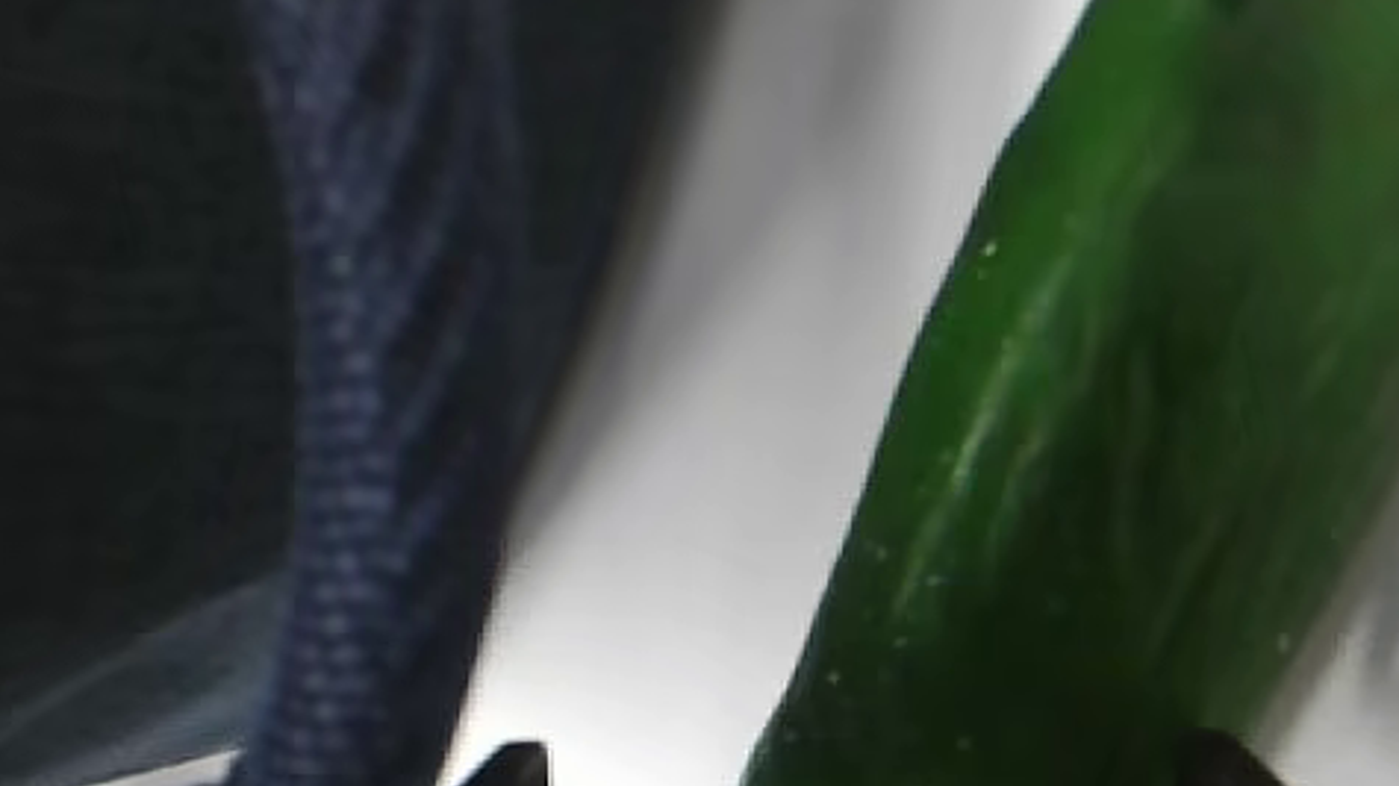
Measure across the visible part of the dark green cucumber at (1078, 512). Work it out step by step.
Actual size ~ 4.2 cm
Edge pixels: (888, 427), (1315, 619)
Apparent size = sqrt((1315 - 888)**2 + (619 - 427)**2) = 468 px
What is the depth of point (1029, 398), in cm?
11.8
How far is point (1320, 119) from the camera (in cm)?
11.3
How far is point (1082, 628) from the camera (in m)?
0.122
